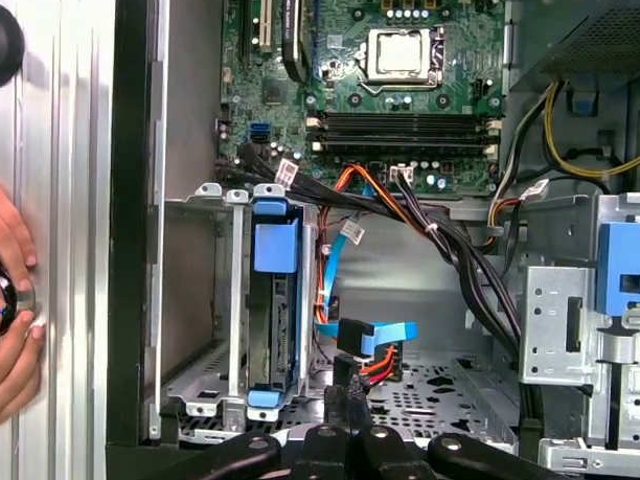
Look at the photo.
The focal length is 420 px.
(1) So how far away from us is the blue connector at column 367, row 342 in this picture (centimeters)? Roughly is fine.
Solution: 17 cm
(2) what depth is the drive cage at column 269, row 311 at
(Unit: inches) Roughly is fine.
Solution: 9 in
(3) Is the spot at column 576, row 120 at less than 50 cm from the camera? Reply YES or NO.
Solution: YES
